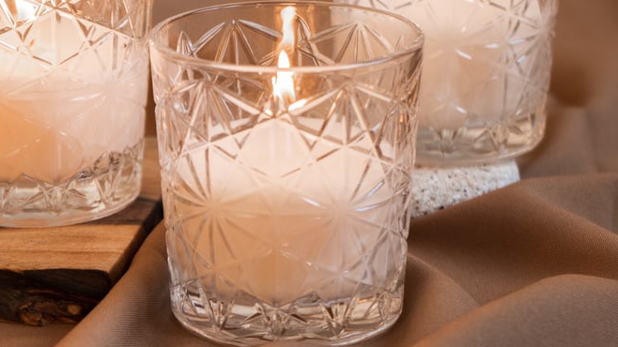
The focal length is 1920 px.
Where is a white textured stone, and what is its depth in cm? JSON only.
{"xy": [457, 184], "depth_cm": 61.1}
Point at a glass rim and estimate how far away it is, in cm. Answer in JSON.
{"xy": [290, 69], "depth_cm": 49.7}
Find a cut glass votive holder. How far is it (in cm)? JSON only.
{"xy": [286, 168], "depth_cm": 50.7}
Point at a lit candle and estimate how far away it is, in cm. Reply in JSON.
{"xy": [282, 204], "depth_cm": 50.7}
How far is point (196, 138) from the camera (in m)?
0.518
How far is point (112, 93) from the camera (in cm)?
57.6
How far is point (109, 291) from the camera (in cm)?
54.8
